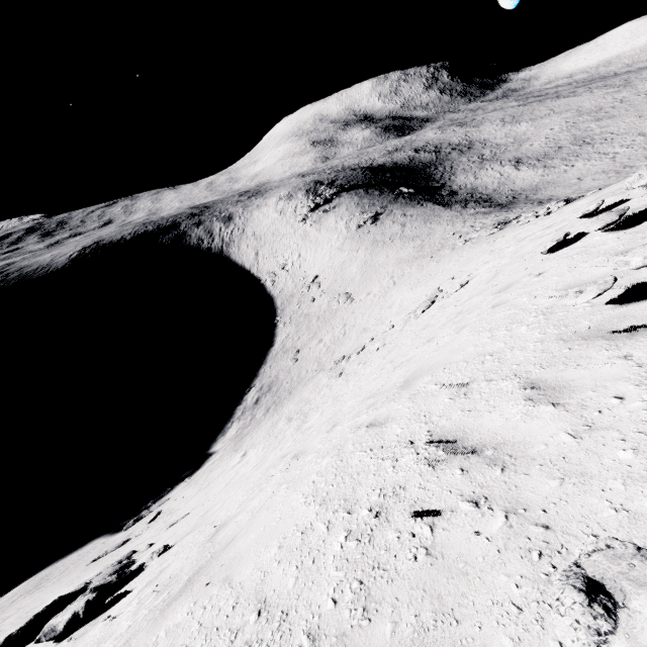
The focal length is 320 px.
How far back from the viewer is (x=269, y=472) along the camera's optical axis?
27.2ft

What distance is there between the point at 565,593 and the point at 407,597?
4.08 ft

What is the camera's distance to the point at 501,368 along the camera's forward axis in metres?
4.20

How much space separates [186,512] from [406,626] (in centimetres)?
1634

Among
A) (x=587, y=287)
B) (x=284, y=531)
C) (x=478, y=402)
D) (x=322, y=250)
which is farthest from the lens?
(x=322, y=250)

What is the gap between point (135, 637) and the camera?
301cm

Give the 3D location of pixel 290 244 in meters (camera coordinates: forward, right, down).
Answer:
(59.62, -6.06, -14.63)

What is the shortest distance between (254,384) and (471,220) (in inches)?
1273

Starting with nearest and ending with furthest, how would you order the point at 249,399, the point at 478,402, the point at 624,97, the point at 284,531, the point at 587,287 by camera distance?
the point at 284,531 → the point at 478,402 → the point at 587,287 → the point at 249,399 → the point at 624,97

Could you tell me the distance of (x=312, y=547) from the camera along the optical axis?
2959 millimetres

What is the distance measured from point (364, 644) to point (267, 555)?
5.10ft

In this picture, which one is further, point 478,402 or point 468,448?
point 478,402

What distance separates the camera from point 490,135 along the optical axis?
78.9 m

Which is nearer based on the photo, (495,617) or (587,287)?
(495,617)

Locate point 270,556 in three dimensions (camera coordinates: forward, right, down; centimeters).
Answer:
(316, -52, 228)

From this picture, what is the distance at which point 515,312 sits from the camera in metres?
5.89

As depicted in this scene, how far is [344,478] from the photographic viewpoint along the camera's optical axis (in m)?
3.76

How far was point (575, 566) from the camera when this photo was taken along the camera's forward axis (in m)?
1.25

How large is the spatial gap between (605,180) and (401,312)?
32869 mm

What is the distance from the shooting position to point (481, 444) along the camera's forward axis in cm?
304

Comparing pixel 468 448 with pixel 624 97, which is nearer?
pixel 468 448

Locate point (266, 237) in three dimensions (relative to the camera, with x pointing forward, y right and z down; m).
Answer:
(63.31, -11.18, -16.92)

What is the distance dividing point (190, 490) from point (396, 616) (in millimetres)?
20849
